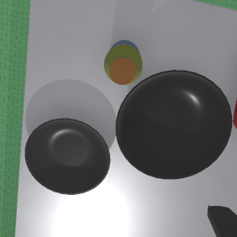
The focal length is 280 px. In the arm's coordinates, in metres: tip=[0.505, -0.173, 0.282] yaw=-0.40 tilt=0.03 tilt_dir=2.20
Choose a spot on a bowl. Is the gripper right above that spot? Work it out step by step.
Bowl: pixel (173, 124)
Going straight down, the gripper lands at: (120, 79)
Offset right in the image ≈ 0.084 m
Offset up in the image ≈ -0.112 m
Image right, in the arm's axes = (cos(yaw), sin(yaw)) = (cos(-0.40), sin(-0.40)) = (0.921, -0.389)
Image up, in the arm's axes = (-sin(yaw), cos(yaw)) = (0.389, 0.921)
Move = offset right × image right + offset up × image up = 0.084 × (0.921, -0.389) + (-0.112) × (0.389, 0.921) = (0.034, -0.136) m
Goal = tip + move = (0.505, -0.173) + (0.034, -0.136) = (0.539, -0.309) m
Distance to move = √(0.034² + (-0.136)²) = 0.140 m
Lined up (within 0.02 m)? 0.140 ≥ 0.02, so no
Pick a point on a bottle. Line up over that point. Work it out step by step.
Bottle: pixel (123, 65)
Going straight down, the gripper lands at: (120, 79)
Offset right in the image ≈ 0.003 m
Offset up in the image ≈ 0.015 m
Image right, in the arm's axes = (cos(yaw), sin(yaw)) = (cos(-0.40), sin(-0.40)) = (0.921, -0.389)
Image up, in the arm's axes = (-sin(yaw), cos(yaw)) = (0.389, 0.921)
Move = offset right × image right + offset up × image up = 0.003 × (0.921, -0.389) + 0.015 × (0.389, 0.921) = (0.009, 0.013) m
Goal = tip + move = (0.505, -0.173) + (0.009, 0.013) = (0.514, -0.160) m
Distance to move = √(0.009² + 0.013²) = 0.016 m
Already lined up (within 0.02 m)? 0.016 < 0.02, so yes
